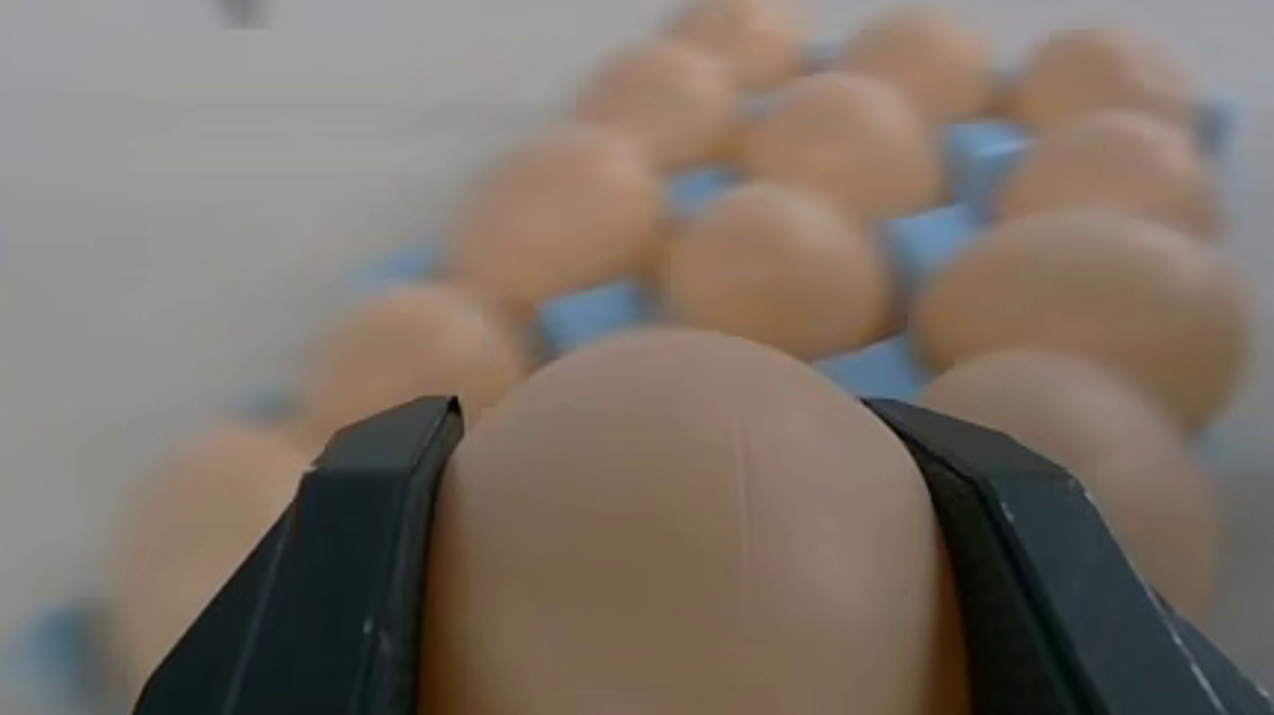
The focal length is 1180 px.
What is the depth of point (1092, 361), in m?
0.174
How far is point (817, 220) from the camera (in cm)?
20.9
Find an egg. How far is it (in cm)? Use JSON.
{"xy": [1189, 344], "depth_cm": 17.3}
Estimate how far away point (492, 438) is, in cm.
8.7
